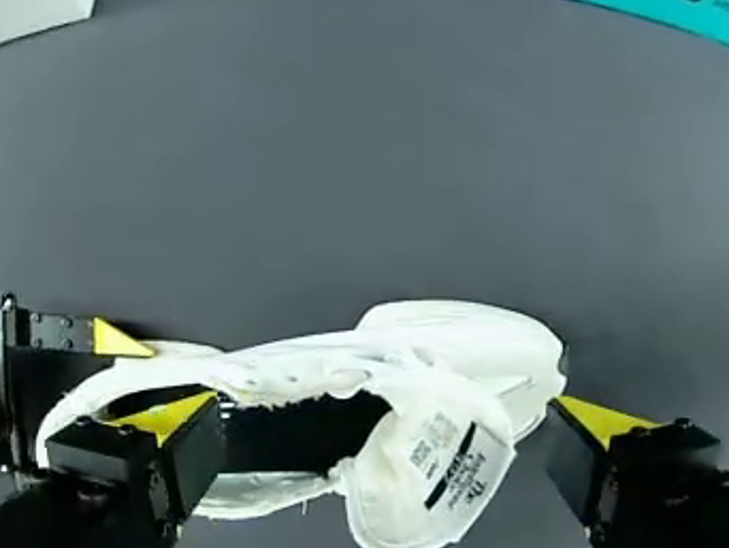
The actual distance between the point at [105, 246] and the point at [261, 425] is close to 16 centimetres.
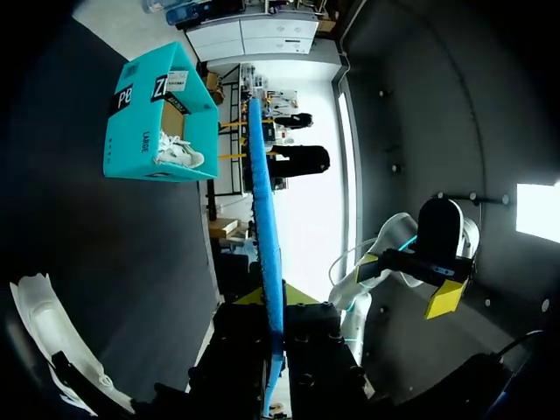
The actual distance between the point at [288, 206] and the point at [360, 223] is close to 132 centimetres.
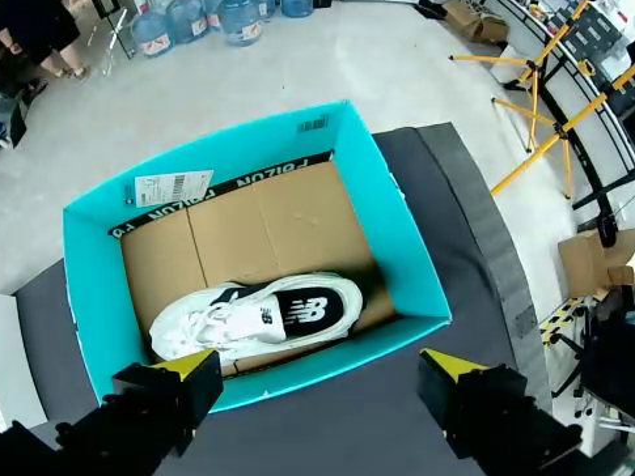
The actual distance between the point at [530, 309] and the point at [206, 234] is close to 62 centimetres.
